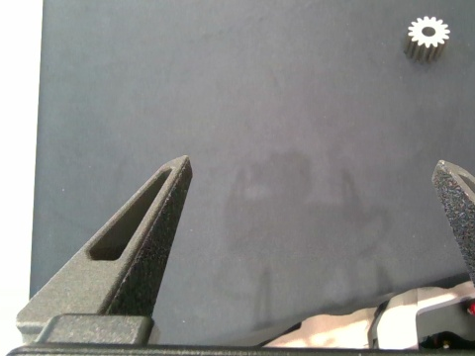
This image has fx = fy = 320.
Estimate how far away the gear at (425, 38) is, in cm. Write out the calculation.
True size ≈ 4.1 cm
Opposite edges: (406, 35), (446, 43)
Size in pixels = √((446 − 406)² + (43 − 35)²) = 41 px
Depth = focal length × true size ÷ size in pixels = 320 × 4.1 ÷ 41 = 32.0 cm
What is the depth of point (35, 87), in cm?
40.3
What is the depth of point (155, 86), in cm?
38.3
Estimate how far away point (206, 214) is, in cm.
32.0
